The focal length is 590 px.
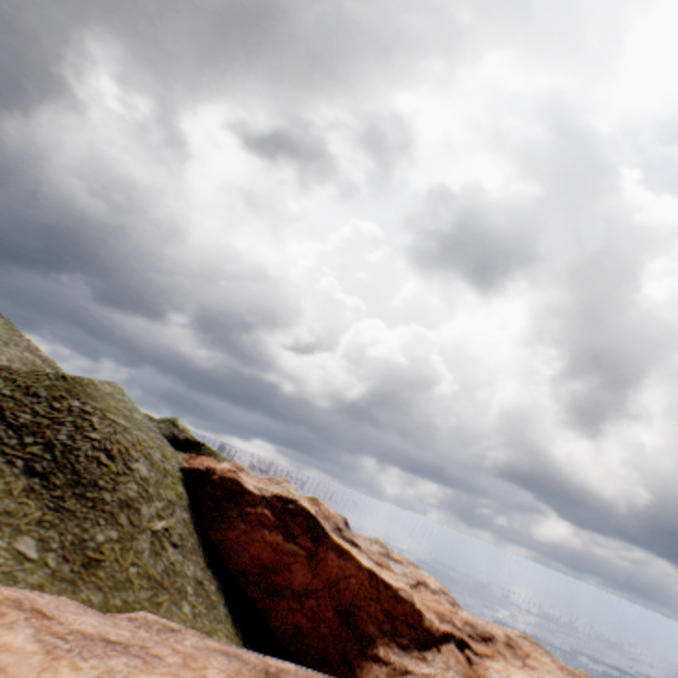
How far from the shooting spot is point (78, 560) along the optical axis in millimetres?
34664

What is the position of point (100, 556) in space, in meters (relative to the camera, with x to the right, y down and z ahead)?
(-12.78, 12.09, 35.70)

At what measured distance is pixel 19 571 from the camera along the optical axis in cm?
3143

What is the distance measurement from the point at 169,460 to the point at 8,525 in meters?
15.1

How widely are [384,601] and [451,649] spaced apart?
7725 mm

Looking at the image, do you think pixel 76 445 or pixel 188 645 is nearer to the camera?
pixel 188 645

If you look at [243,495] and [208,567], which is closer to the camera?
[208,567]

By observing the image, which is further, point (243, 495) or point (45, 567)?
point (243, 495)

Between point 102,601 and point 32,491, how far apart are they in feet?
25.7

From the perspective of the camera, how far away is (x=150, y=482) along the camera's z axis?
43531mm

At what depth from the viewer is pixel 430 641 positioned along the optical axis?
49.3m

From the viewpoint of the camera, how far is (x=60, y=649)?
25192 mm

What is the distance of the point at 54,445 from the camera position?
40.1m

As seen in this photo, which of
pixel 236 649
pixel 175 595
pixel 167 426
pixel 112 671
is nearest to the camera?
pixel 112 671

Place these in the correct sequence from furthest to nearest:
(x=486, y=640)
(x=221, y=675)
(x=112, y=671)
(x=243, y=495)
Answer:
(x=486, y=640) > (x=243, y=495) > (x=221, y=675) > (x=112, y=671)

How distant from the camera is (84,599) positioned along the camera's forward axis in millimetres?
32503

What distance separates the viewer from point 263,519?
4763 centimetres

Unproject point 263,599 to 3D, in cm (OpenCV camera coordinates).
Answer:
(-494, 1887, 4492)

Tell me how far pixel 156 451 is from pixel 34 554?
14609mm

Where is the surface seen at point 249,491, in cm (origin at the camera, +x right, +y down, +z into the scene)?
(-655, 1204, 4869)

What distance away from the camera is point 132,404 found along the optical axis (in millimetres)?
51937

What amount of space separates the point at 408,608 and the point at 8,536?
2974cm

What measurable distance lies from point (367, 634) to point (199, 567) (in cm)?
1386
